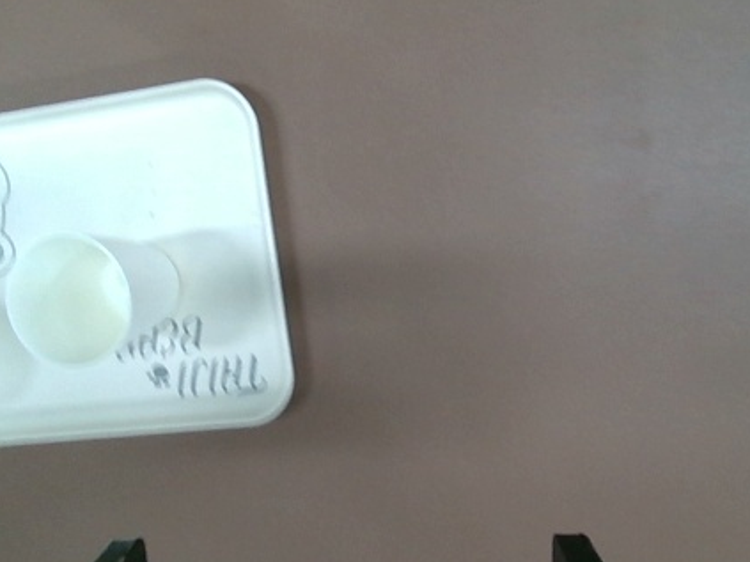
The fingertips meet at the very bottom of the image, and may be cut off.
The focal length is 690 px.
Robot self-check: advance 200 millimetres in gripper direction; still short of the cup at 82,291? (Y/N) Y
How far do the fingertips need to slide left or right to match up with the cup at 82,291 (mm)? 177 to the left
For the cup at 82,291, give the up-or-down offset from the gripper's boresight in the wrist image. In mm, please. 35 up
